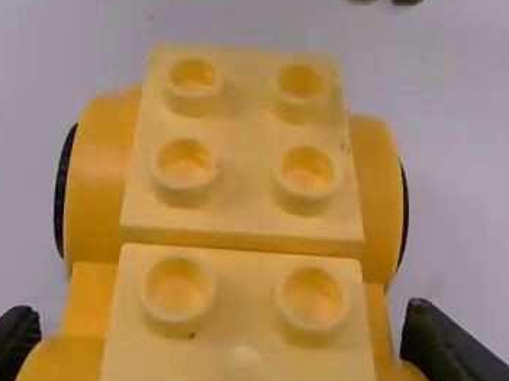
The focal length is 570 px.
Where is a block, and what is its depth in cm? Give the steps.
Pixel: (238, 357)
Opposite edges: (105, 356), (373, 356)
Span in pixels = 373 - 105 = 268 px
Real span ≈ 3.2 cm
Distance from the camera = focal length * real span / span in pixels = 570 * 3.2 / 268 = 6.8 cm
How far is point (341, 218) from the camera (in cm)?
7.9
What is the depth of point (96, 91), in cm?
14.5
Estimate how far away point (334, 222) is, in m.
0.078
